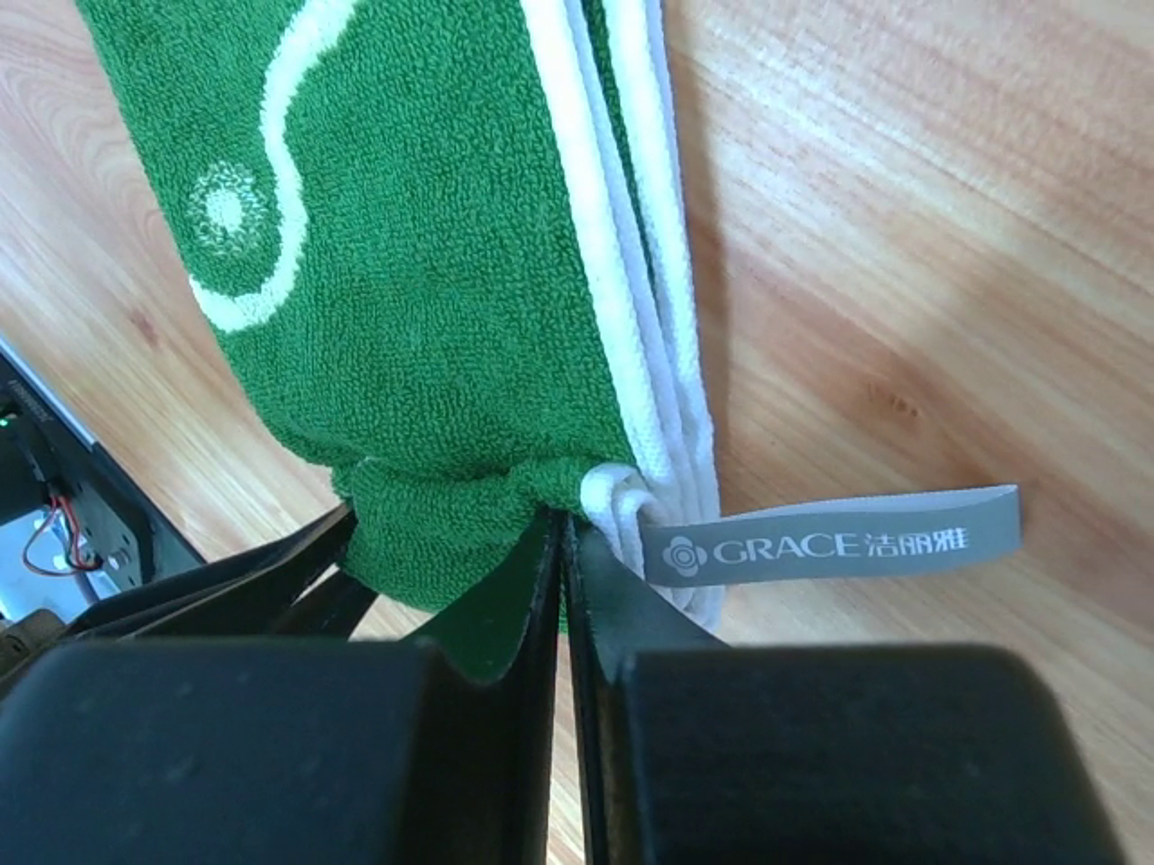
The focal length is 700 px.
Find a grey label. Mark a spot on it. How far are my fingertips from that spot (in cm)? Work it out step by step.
Where the fingertips would meet: pixel (564, 525), depth ≈ 14.9 cm
Grey label: pixel (924, 532), depth ≈ 10.5 cm
Forward = object depth − fingertip depth = 10.5 − 14.9 = -4.4 cm
Right of the fingertips ≈ 5.5 cm
Down from the fingertips ≈ -0.5 cm
Total distance = √(forward² + right² + down²) = √((-4.4)² + 5.5² + (-0.5)²) = 7.1 cm
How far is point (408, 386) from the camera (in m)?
0.146
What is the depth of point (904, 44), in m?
0.086
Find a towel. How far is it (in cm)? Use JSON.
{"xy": [419, 197], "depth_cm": 12.9}
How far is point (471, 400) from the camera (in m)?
0.140
